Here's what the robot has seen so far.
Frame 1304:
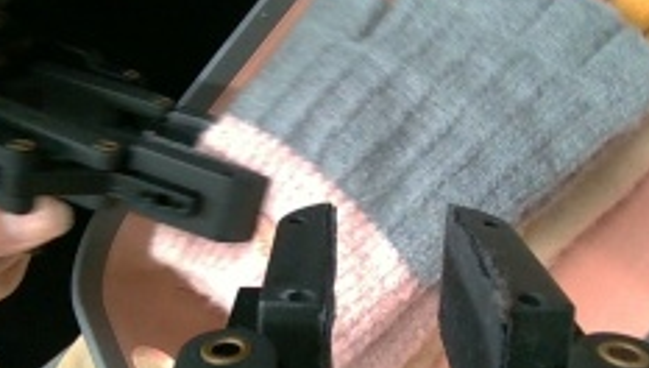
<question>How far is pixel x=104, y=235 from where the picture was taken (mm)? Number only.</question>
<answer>247</answer>
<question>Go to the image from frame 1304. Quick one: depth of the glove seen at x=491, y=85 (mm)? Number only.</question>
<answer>194</answer>
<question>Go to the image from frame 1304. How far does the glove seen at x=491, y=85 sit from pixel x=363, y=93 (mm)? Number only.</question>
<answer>41</answer>
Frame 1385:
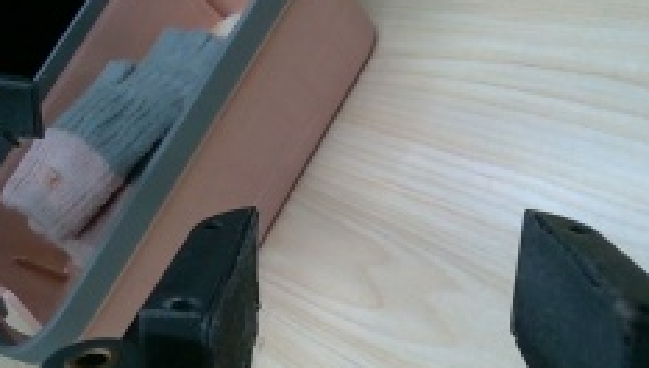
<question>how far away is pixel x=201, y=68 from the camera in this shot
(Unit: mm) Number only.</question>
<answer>362</answer>
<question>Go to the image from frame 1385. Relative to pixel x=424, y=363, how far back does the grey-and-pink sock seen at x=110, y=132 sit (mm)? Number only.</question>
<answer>97</answer>
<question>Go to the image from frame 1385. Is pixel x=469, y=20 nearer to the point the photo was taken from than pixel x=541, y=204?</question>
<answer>no</answer>
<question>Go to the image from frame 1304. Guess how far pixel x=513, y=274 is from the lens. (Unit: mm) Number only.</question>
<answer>73</answer>
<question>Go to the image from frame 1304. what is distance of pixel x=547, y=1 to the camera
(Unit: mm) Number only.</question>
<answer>205</answer>
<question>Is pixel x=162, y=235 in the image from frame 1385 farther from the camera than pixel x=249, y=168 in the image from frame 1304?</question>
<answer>yes</answer>
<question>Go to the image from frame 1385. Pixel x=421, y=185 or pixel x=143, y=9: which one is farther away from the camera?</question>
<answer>pixel x=143, y=9</answer>
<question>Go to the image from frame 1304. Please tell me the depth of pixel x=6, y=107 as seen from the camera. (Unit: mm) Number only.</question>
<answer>174</answer>
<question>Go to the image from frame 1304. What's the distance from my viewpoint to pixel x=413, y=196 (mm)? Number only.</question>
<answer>179</answer>
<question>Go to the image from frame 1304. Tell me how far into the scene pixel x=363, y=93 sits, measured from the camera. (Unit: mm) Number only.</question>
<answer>193</answer>
